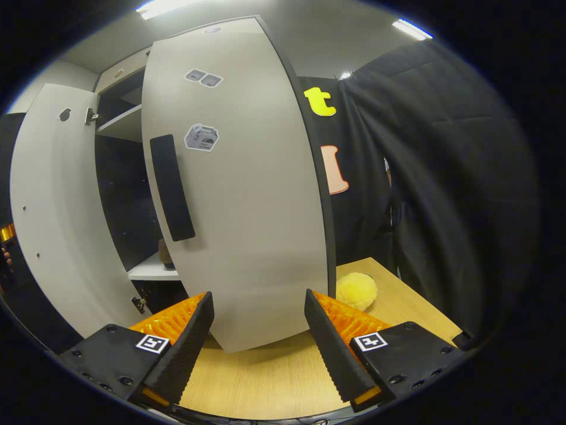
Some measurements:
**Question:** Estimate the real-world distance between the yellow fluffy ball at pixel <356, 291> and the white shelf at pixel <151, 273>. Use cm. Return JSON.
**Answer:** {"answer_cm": 59.8}

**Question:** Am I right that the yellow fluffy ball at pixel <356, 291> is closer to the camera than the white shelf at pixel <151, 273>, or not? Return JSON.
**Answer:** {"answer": false}

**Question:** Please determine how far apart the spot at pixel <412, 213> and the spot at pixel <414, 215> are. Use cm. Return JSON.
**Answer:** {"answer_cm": 2.3}

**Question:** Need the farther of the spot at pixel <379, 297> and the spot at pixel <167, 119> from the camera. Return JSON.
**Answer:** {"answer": "spot at pixel <379, 297>"}

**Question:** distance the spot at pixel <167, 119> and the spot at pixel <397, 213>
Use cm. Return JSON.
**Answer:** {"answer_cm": 112.7}

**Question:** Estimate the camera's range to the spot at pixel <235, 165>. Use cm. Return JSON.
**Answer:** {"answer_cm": 24.7}

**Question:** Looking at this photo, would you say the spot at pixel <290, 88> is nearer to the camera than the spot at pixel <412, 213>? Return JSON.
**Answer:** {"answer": true}

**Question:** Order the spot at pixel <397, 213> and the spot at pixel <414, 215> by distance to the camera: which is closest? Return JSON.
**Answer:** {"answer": "spot at pixel <414, 215>"}

